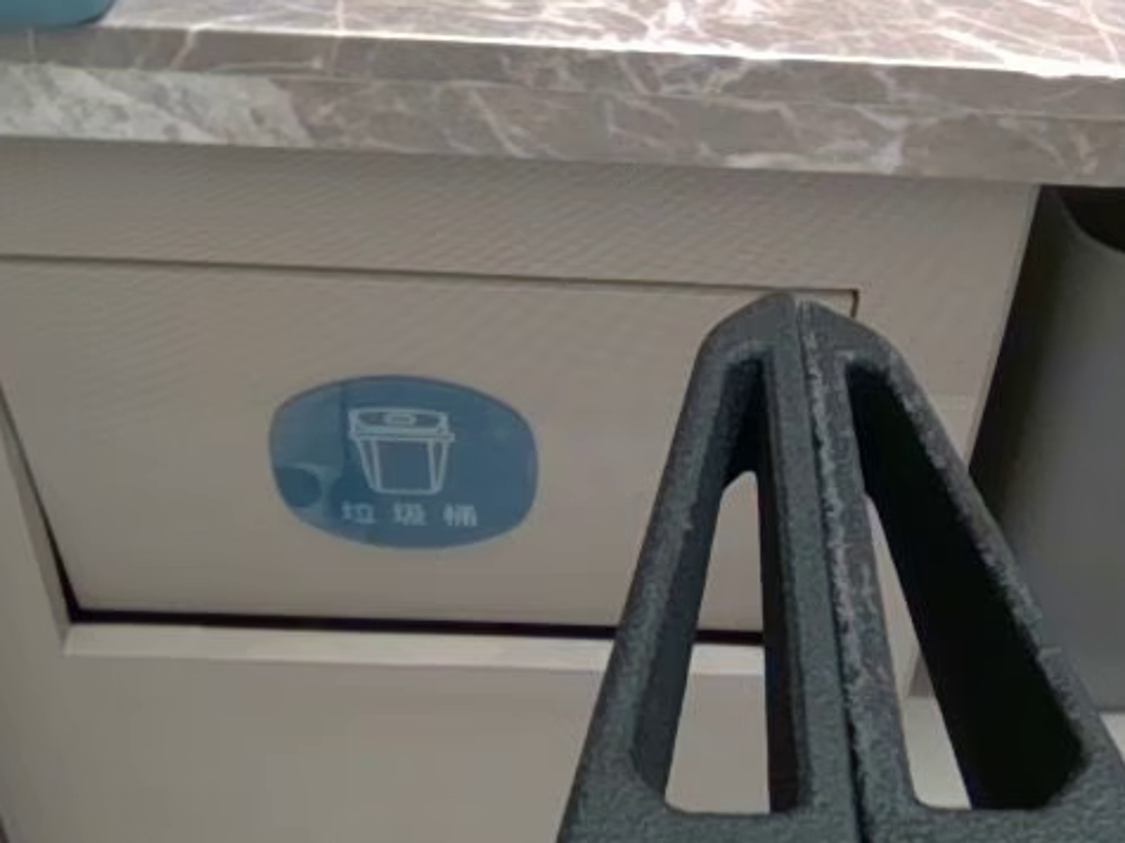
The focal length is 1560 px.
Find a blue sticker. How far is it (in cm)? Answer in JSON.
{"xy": [406, 455], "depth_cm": 59.3}
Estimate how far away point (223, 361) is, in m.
0.551
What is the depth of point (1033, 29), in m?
0.457
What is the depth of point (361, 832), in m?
0.747
